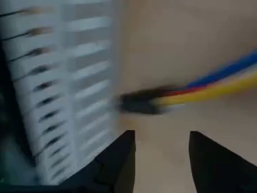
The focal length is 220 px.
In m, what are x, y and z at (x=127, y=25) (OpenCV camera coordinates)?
(0.000, -0.042, 0.133)

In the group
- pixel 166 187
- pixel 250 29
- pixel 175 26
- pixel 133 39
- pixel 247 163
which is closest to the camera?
pixel 247 163

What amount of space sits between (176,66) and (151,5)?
0.111 ft

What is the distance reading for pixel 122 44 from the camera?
14.3cm

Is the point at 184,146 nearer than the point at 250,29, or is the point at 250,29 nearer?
the point at 250,29

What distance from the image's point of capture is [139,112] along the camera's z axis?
13.9 centimetres

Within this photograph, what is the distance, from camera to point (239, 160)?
0.070 metres

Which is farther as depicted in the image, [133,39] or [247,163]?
[133,39]

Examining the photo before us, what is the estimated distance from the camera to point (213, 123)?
0.390 feet

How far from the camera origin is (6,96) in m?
0.209

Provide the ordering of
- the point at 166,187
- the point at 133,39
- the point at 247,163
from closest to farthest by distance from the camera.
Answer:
the point at 247,163 → the point at 133,39 → the point at 166,187

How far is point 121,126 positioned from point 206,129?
7.1 cm

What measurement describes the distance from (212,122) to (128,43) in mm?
68

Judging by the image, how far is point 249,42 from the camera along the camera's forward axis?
92mm

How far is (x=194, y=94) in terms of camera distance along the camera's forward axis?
0.339 ft

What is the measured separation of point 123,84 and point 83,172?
9.4cm

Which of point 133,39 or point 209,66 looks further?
point 133,39

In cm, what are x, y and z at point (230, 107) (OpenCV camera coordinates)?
(5.1, 0.5, 10.9)

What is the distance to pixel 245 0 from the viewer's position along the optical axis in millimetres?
87

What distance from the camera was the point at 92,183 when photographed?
59 millimetres

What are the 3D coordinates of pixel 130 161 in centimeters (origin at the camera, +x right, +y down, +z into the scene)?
(0.1, 2.3, 8.0)

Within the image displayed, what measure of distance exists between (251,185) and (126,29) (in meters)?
0.107

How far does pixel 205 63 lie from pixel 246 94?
0.94 inches
